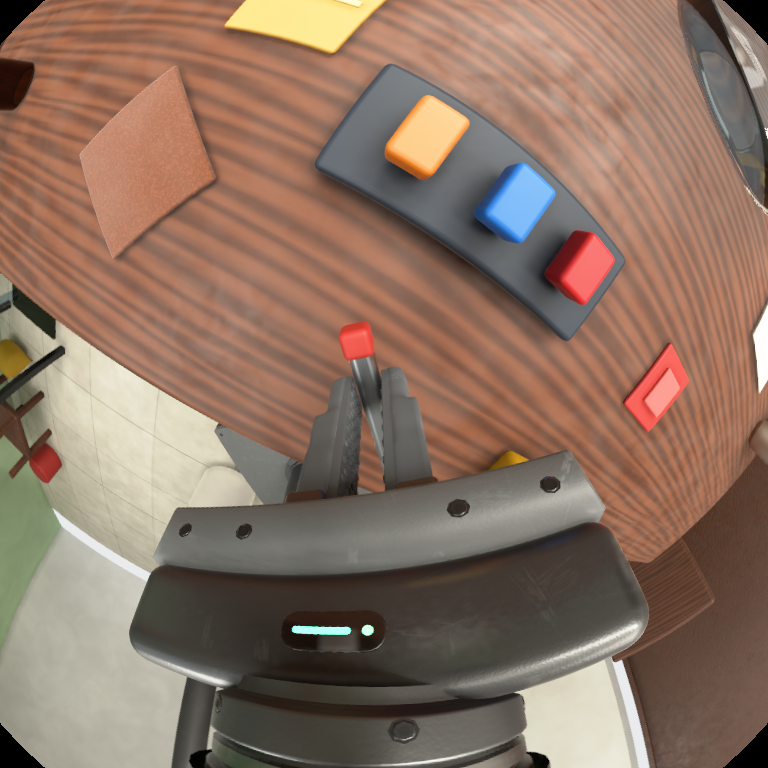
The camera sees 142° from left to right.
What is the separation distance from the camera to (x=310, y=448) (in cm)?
10.8

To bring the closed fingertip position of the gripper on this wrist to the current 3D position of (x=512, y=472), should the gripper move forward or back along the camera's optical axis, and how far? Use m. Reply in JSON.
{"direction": "back", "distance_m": 0.091}

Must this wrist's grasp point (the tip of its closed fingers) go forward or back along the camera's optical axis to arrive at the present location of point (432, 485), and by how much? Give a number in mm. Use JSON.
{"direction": "back", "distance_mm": 88}

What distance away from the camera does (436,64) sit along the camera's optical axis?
0.11 meters

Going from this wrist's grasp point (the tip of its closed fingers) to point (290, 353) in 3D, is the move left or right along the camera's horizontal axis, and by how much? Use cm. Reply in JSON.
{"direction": "left", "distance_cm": 6.0}

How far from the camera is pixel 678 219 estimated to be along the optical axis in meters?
0.15

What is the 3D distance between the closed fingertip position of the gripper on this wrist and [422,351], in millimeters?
71

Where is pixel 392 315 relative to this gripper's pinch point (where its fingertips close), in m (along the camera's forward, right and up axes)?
(0.044, 0.012, 0.047)

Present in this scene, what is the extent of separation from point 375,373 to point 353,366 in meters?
0.01

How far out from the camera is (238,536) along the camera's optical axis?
0.204 feet

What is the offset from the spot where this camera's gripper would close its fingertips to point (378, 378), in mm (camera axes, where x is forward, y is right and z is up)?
(-9, 4, 5)

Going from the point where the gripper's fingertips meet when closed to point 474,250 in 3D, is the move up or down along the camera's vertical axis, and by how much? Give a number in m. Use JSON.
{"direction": "up", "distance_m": 0.078}

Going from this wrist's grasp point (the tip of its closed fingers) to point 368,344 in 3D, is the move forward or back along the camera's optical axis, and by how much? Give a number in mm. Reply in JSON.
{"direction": "back", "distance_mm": 22}

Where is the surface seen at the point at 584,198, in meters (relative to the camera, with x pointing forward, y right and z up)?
(0.154, 0.138, 0.127)

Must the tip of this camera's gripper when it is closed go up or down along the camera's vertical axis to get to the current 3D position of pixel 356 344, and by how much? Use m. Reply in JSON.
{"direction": "up", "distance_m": 0.020}

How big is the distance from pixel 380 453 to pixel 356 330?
2.83 inches

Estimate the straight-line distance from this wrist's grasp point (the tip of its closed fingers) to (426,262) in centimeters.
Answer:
8.9

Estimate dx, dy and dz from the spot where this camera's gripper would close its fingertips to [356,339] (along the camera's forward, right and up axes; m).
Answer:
(-0.024, -0.005, 0.022)

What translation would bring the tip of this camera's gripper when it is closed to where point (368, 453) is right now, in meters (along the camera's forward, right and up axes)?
(0.103, -0.007, -0.056)
